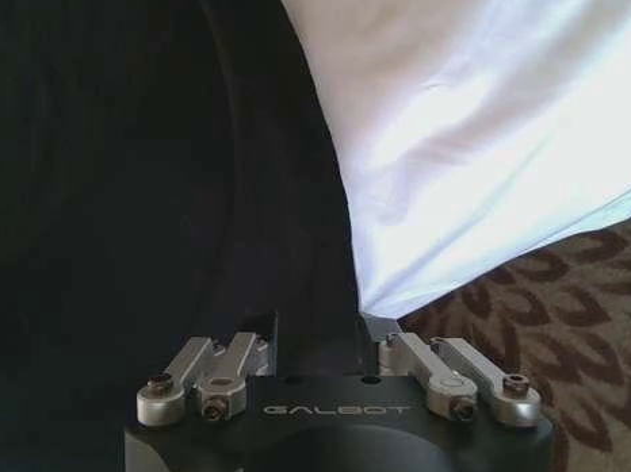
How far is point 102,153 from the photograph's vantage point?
0.276 m

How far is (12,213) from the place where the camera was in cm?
28.4

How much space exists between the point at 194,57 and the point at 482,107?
0.143m

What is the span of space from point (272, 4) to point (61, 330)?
0.678 ft

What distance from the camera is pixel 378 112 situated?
232mm

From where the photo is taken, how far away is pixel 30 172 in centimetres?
27.9

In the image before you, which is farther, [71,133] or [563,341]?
[563,341]

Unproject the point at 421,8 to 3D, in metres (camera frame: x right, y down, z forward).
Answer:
(0.045, -0.096, 0.221)

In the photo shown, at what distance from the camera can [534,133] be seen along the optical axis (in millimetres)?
226

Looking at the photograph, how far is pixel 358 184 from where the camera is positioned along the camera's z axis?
9.53 inches

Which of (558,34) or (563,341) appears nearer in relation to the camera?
(558,34)

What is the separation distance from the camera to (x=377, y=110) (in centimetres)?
23.2

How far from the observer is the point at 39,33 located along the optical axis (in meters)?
0.267

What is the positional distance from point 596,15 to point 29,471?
1.240 feet

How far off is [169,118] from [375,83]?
4.33 inches

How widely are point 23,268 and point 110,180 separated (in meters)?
0.071

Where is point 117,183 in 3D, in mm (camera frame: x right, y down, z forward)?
(-106, -28, 277)

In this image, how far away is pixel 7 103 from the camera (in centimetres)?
27.7

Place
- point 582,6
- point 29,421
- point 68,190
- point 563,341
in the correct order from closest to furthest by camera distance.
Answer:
point 582,6
point 68,190
point 29,421
point 563,341

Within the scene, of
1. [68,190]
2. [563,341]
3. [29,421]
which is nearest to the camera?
[68,190]

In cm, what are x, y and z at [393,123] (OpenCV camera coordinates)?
(3.4, -4.9, 23.2)

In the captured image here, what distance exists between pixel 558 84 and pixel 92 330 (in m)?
0.260

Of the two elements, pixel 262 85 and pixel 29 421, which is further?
pixel 29 421
